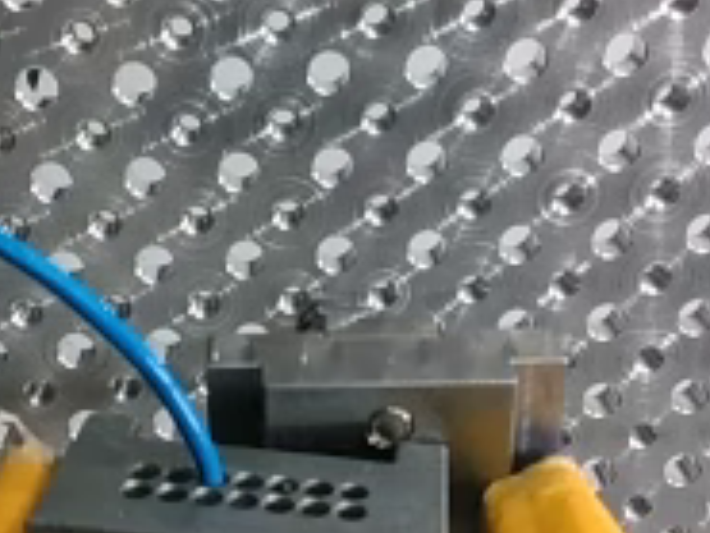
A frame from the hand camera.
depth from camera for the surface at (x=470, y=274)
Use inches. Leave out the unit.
10.3

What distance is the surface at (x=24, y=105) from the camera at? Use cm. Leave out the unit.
23.8

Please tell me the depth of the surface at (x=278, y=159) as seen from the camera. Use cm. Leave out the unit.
24.7

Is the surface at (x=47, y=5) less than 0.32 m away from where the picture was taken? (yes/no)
yes

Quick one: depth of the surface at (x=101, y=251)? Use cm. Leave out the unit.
25.2

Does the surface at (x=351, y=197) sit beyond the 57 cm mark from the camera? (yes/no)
no

